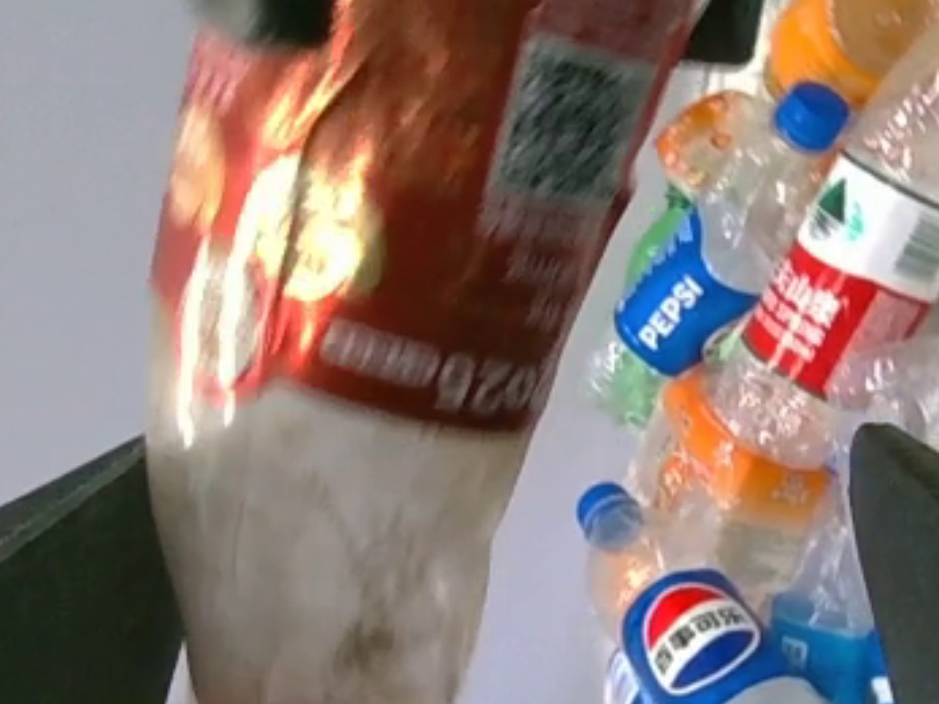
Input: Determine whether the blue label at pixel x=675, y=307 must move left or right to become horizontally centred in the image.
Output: Left
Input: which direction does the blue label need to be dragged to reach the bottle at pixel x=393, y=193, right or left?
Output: Left
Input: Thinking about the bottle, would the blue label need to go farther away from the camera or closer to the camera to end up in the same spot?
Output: Closer
